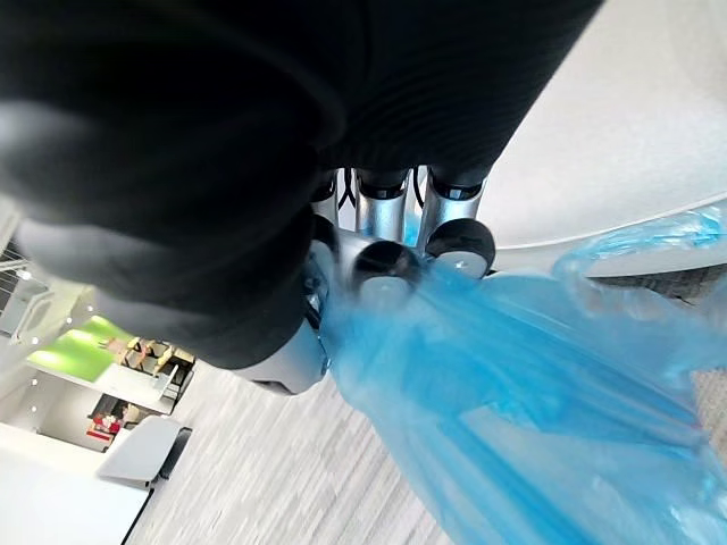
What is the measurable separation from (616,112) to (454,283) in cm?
37.0

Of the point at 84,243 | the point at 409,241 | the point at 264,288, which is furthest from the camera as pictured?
the point at 409,241

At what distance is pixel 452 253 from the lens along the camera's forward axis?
0.129 m

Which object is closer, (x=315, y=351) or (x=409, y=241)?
(x=315, y=351)

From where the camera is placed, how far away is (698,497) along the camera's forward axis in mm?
103

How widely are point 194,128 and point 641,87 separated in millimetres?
466

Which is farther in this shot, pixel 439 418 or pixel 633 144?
pixel 633 144

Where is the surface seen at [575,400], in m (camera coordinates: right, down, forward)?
(0.076, 0.039, 0.117)

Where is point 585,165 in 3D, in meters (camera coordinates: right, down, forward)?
(0.256, -0.133, 0.378)

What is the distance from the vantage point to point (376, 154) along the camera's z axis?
0.270 feet

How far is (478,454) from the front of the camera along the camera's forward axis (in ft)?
0.382

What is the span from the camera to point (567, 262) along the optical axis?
0.165m

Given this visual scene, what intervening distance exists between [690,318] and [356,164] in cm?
14.8

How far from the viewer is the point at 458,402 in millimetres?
117

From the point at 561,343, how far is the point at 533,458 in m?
0.040

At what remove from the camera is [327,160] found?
81 mm

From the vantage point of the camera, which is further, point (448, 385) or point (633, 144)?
point (633, 144)

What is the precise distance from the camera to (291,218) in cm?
6.4

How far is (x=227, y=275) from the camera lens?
0.062 metres

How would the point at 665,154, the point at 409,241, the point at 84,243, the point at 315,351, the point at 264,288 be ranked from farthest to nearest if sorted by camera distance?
the point at 665,154 → the point at 409,241 → the point at 315,351 → the point at 264,288 → the point at 84,243

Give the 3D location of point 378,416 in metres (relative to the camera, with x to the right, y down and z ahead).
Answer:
(0.008, 0.043, 0.113)

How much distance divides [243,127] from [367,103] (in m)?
0.025

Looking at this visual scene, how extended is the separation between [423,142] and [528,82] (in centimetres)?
2.3
